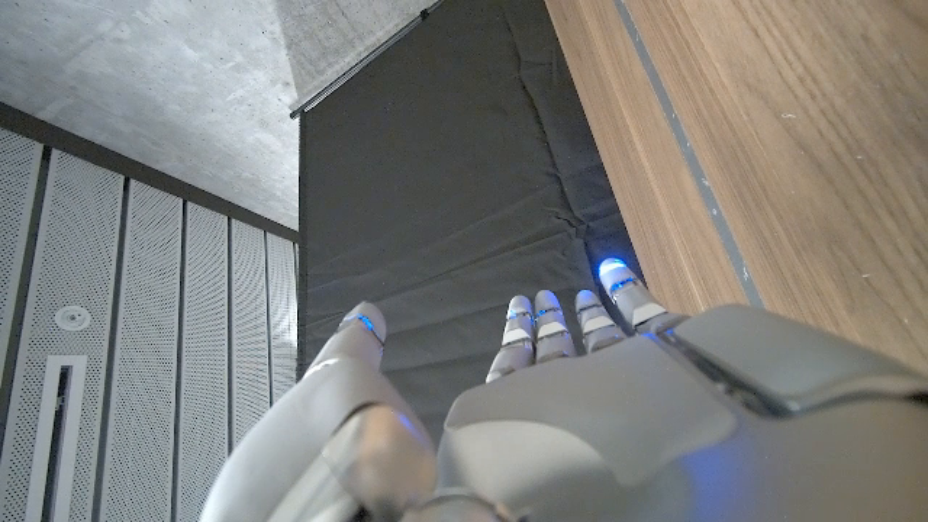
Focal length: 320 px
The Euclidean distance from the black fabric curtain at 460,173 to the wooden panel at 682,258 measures 22.2 inches.
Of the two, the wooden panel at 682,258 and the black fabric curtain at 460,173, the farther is the black fabric curtain.
